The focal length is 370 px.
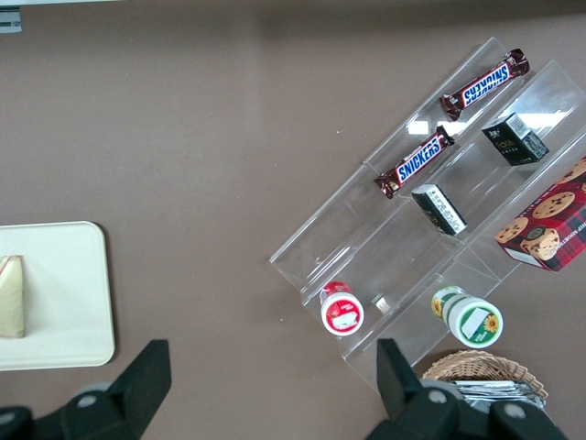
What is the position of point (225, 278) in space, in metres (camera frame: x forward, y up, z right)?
(0.628, -0.105, -0.126)

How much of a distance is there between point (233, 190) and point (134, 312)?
274 mm

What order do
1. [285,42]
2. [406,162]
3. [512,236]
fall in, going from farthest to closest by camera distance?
[285,42] > [406,162] > [512,236]

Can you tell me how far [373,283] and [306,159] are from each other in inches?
9.44

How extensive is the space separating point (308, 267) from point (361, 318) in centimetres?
21.7

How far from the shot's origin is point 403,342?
20.69 inches

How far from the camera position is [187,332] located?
63.4cm

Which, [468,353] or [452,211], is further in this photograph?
[468,353]

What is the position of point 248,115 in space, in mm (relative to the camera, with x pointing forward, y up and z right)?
(608, 171, -84)

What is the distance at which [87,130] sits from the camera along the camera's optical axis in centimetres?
60.9

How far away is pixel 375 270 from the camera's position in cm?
62.0

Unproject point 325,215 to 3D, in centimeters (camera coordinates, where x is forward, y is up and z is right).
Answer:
(62.0, 0.2, 4.6)

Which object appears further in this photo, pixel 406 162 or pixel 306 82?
pixel 306 82

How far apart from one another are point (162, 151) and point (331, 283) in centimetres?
36.1

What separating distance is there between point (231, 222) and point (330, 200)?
17.2cm

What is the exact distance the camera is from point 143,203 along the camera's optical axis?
61.8 centimetres

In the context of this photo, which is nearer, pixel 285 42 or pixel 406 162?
pixel 406 162

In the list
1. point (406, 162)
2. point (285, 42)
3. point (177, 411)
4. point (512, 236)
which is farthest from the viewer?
point (177, 411)

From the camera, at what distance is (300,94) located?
0.607 metres

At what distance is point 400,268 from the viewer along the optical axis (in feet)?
2.037

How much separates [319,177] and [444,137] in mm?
204

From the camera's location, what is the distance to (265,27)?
1.957 feet

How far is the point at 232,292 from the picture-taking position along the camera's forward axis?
62.9cm
